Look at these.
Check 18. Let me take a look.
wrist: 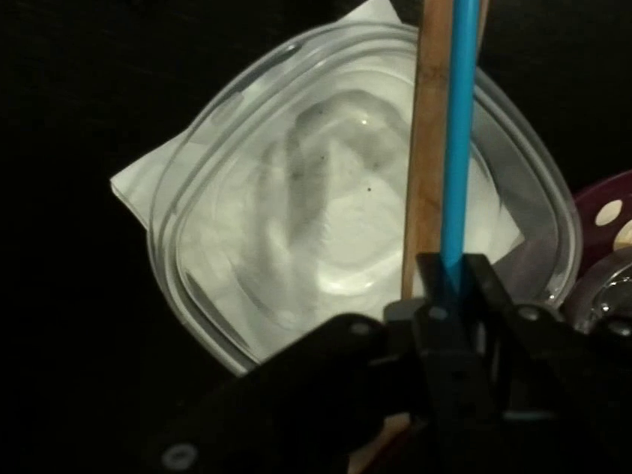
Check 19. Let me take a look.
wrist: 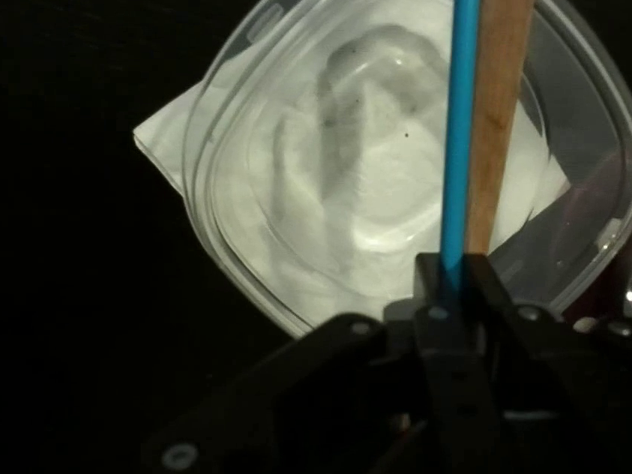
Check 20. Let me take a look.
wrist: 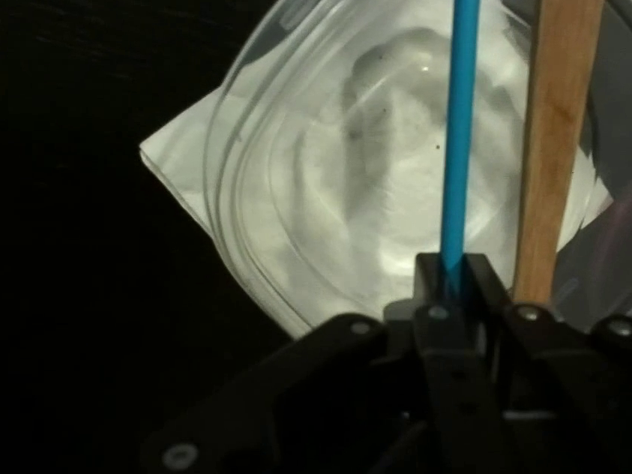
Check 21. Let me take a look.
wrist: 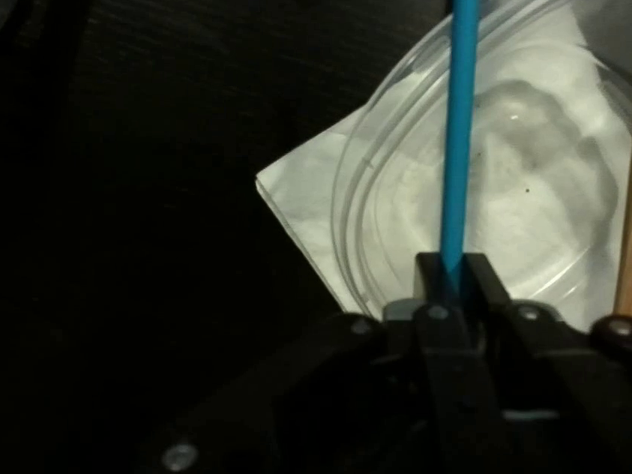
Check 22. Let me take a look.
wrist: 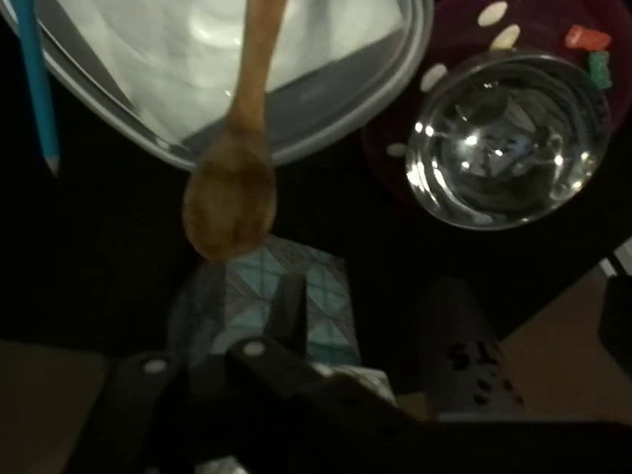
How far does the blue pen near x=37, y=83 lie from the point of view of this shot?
21.9cm.
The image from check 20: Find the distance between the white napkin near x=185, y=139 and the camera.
24.7cm.
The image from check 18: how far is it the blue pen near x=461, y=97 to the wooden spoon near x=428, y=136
5.1cm.
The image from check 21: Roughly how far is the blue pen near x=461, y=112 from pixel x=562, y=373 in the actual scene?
7.6cm.
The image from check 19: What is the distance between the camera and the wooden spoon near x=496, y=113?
18.3cm.
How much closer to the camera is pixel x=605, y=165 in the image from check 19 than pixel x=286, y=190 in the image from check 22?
19.0cm.
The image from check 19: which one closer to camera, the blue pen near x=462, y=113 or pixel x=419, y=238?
The blue pen near x=462, y=113.
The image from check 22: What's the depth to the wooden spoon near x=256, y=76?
23.9cm.
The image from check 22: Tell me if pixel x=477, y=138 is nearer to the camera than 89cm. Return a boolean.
True
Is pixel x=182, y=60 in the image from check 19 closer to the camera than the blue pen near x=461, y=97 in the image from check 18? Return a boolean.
False
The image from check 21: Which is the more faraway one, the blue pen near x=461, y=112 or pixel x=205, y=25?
Pixel x=205, y=25.
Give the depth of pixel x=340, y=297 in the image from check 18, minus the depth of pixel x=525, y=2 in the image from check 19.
15.8cm.
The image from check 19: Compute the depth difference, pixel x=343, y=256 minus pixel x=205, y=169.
11.3cm.
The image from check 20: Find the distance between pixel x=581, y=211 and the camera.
27.3cm.
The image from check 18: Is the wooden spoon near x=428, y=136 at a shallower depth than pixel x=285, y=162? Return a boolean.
True
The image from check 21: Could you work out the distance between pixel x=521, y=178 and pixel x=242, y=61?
14.8cm.
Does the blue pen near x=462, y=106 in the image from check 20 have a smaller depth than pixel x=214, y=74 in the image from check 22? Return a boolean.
True
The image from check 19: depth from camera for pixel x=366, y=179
29.1cm.
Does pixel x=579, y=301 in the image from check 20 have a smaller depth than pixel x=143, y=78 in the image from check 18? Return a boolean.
True
